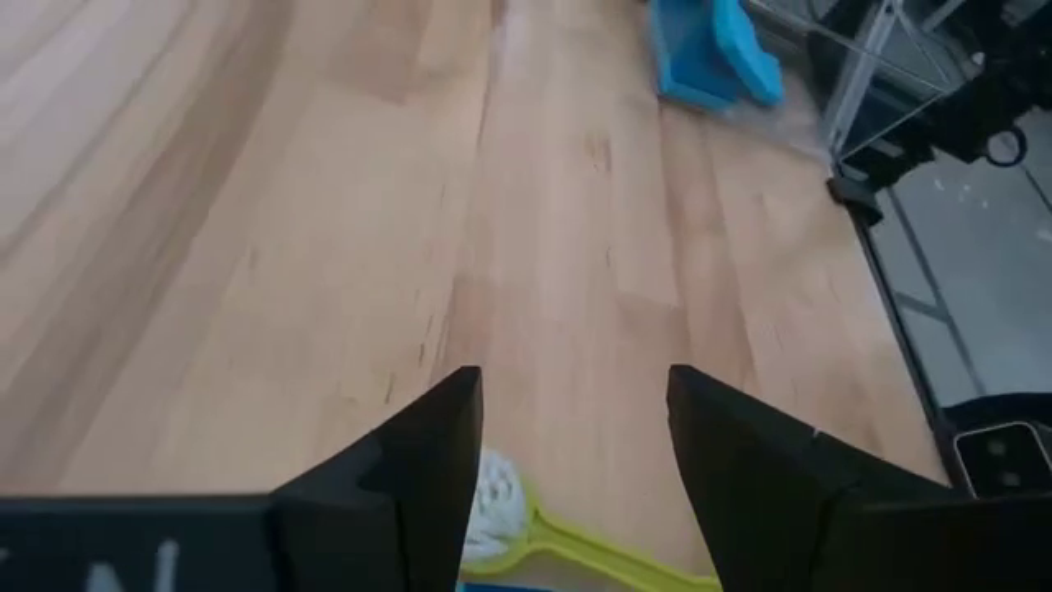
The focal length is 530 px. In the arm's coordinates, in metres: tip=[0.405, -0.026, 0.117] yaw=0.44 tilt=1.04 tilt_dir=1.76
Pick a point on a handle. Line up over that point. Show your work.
Handle: at (556, 536)
Spot straight below the gripper: (434, 531)
Gap right in the image ≈ 0.038 m
Gap up in the image ≈ -0.004 m
Image right, in the arm's axes = (cos(yaw), sin(yaw)) = (cos(0.44), sin(0.44)) = (0.905, 0.426)
Image up, in the arm's axes = (-sin(yaw), cos(yaw)) = (-0.426, 0.905)
Move = gap right × image right + gap up × image up = 0.038 × (0.905, 0.426) + (-0.004) × (-0.426, 0.905) = (0.036, 0.013) m
Goal = tip + move = (0.405, -0.026) + (0.036, 0.013) = (0.441, -0.013) m
Length of the move = √(0.036² + 0.013²) = 0.038 m
Lined up before the move (within 0.02 m)? 0.038 ≥ 0.02, so no
